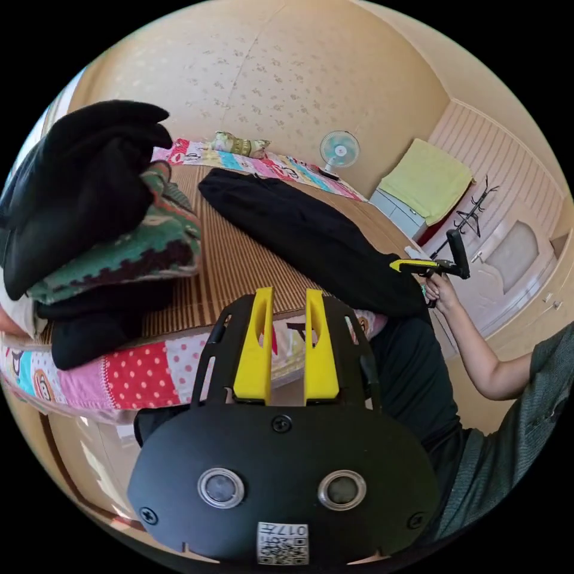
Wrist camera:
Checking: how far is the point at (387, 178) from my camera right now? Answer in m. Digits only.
2.289

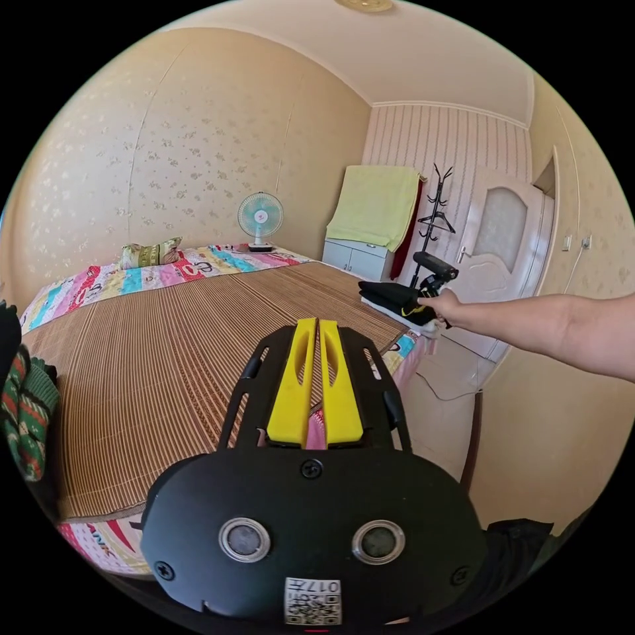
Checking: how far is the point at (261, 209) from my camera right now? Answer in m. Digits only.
1.580

